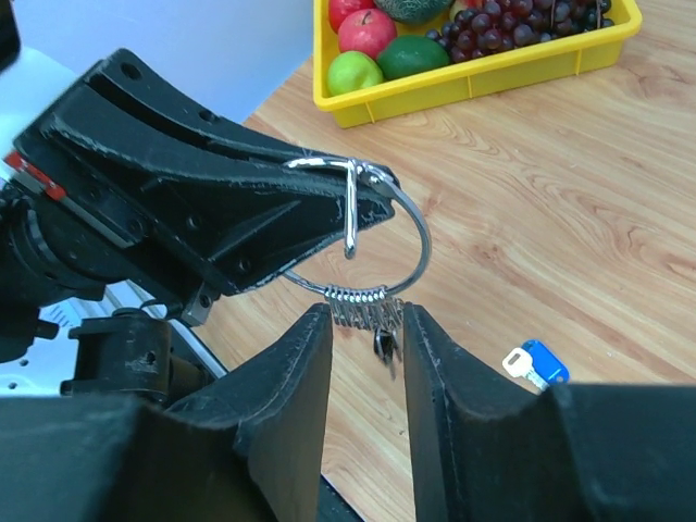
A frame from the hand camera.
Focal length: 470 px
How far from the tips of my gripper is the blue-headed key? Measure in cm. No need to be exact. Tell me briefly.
I'd put it at 33 cm.
